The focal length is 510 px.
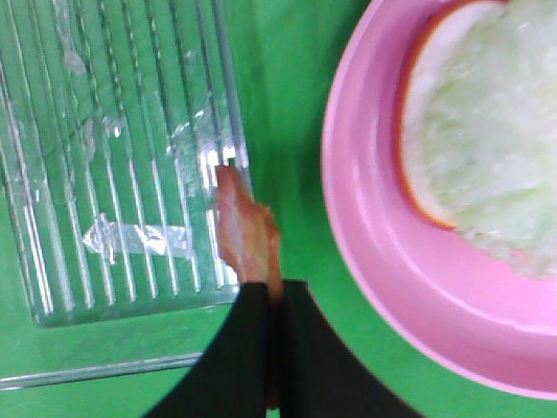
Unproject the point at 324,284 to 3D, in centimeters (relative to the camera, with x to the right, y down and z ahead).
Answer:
(2.2, 3.7, 25.5)

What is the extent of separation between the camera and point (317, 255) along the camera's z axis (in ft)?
0.824

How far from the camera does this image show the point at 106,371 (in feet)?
0.723

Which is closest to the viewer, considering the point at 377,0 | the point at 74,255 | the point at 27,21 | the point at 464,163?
the point at 377,0

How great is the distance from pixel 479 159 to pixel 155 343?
17.8 centimetres

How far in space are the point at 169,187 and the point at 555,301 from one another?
188 mm

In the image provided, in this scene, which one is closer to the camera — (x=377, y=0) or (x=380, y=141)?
(x=377, y=0)

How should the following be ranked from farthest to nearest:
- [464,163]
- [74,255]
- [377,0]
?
[74,255] > [464,163] > [377,0]

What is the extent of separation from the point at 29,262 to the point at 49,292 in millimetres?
18

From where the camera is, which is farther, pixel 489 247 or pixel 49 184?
pixel 49 184

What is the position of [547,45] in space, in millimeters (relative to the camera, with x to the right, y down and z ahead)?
(100, -61, 193)

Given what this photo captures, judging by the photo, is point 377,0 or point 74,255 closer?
point 377,0

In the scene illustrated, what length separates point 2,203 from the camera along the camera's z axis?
254 mm

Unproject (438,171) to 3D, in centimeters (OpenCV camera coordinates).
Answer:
(6.6, -1.5, 21.3)

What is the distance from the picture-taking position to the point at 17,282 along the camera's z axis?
26.3 cm

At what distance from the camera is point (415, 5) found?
0.646ft

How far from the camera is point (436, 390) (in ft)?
0.866

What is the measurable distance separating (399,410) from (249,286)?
50 millimetres

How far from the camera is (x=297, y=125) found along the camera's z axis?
0.236 m

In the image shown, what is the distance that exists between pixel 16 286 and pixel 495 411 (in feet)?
0.814

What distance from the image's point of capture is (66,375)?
0.725 ft

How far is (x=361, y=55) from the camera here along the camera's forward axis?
0.199 m

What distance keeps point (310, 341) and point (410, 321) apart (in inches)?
6.00
